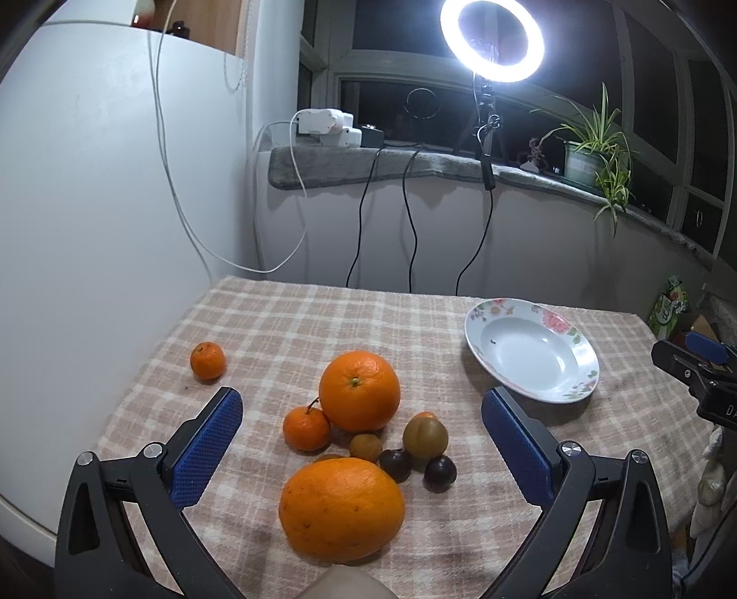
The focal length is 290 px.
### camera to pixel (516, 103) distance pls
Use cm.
93.0 cm.

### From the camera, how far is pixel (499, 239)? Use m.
0.542 m.

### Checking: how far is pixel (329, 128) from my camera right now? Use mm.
449 mm.

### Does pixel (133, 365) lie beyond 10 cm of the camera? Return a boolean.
True

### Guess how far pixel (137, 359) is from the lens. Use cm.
24.2 cm.

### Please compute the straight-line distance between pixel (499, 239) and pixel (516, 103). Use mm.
941 mm.

